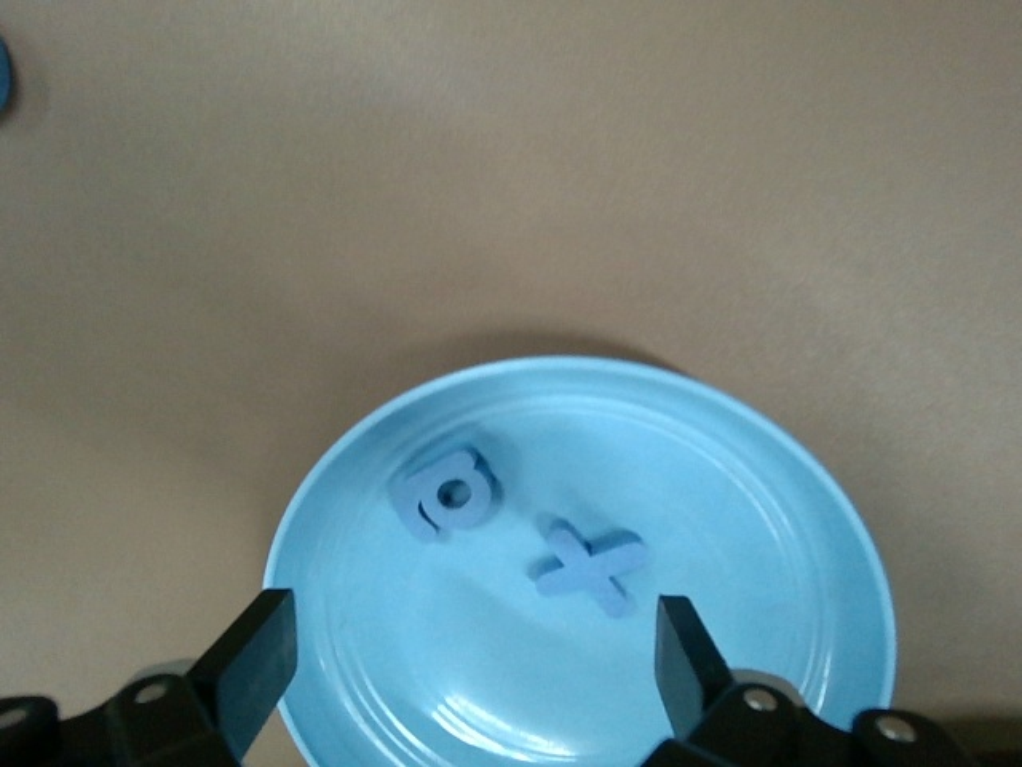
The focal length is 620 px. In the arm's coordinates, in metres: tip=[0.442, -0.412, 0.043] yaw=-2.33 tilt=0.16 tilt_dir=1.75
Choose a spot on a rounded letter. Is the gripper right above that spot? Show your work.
Rounded letter: pixel (446, 492)
Where the gripper would land: (498, 544)
Gap right in the image ≈ -0.016 m
Gap up in the image ≈ 0.019 m
Image right, in the arm's axes = (cos(yaw), sin(yaw)) = (cos(-2.33), sin(-2.33)) = (-0.688, -0.725)
Image up, in the arm's axes = (-sin(yaw), cos(yaw)) = (0.725, -0.688)
Move = gap right * image right + gap up * image up = -0.016 * (-0.688, -0.725) + 0.019 * (0.725, -0.688) = (0.025, -0.001) m
New position = tip + move = (0.442, -0.412) + (0.025, -0.001) = (0.467, -0.413) m
Length of the move = sqrt(0.025^2 + (-0.001)^2) = 0.025 m
Lined up (within 0.02 m)? 0.025 >= 0.02, so no
